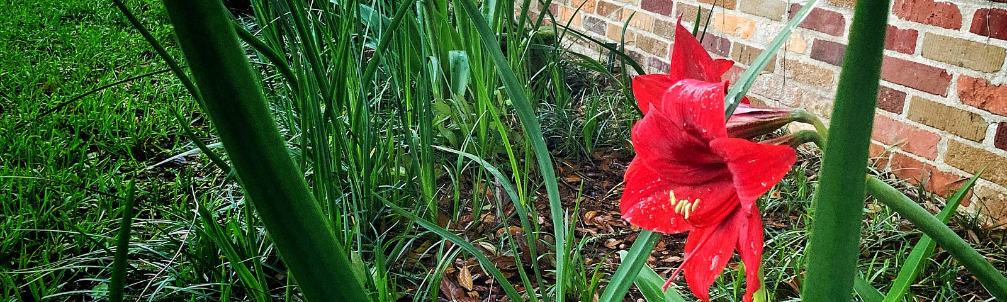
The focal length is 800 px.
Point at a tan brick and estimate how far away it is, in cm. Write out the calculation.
Pixel: (948, 119)
Edges: (909, 106), (985, 131)
Apparent size = sqrt((985 - 909)**2 + (131 - 106)**2) = 80 px
Real size ~ 18.7 cm
Depth = focal length * real size / apparent size = 800 * 18.7 / 80 = 187.0 cm
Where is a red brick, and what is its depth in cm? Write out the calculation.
Pixel: (916, 75)
Edges: (881, 65), (949, 85)
Apparent size = sqrt((949 - 881)**2 + (85 - 65)**2) = 71 px
Real size ~ 16.8 cm
Depth = focal length * real size / apparent size = 800 * 16.8 / 71 = 189.3 cm
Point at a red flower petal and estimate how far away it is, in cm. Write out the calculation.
Pixel: (674, 151)
Edges: (632, 128), (721, 176)
Apparent size = sqrt((721 - 632)**2 + (176 - 128)**2) = 101 px
Real size ~ 7.8 cm
Depth = focal length * real size / apparent size = 800 * 7.8 / 101 = 61.8 cm
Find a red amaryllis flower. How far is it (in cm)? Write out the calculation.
Pixel: (680, 70)
Edges: (635, 95), (707, 53)
Apparent size = sqrt((707 - 635)**2 + (95 - 53)**2) = 83 px
Real size ~ 6.7 cm
Depth = focal length * real size / apparent size = 800 * 6.7 / 83 = 64.6 cm
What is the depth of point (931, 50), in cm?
185.0
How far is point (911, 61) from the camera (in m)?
1.913
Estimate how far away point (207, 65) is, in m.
0.382
